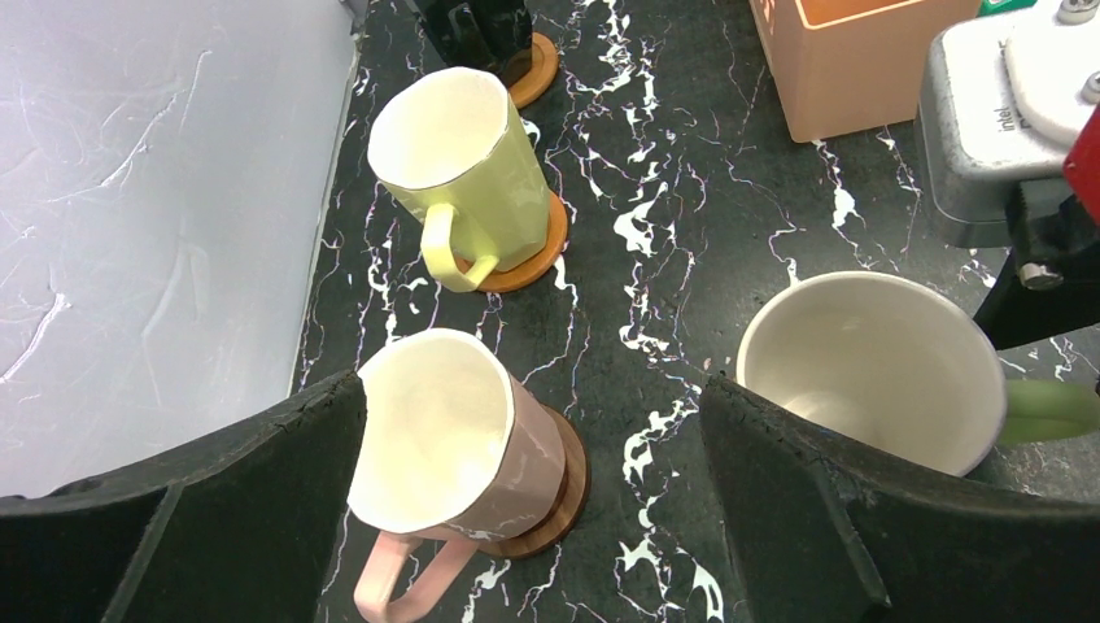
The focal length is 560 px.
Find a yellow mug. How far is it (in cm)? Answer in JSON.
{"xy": [452, 161], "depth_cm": 30.1}
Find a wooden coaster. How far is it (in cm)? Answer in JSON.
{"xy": [548, 532], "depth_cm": 30.1}
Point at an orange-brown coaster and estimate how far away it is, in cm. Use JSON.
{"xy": [532, 85], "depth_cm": 45.3}
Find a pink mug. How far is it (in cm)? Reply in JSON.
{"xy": [459, 470], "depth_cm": 28.1}
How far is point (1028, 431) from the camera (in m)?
0.193
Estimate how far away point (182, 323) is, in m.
0.375
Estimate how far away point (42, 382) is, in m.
0.290
